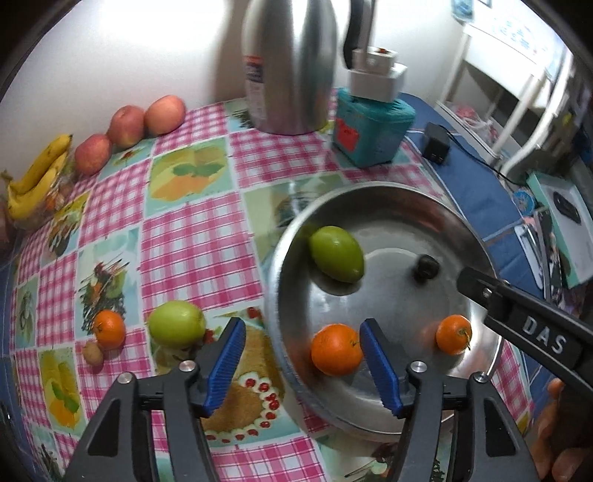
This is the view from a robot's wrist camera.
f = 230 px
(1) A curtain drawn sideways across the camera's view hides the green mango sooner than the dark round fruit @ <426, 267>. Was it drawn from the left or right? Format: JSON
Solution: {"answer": "left"}
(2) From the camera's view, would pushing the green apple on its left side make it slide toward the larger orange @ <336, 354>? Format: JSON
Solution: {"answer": "yes"}
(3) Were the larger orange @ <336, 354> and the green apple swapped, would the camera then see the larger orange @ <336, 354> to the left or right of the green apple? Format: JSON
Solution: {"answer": "left"}
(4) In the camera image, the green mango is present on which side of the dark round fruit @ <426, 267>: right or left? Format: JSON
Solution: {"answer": "left"}
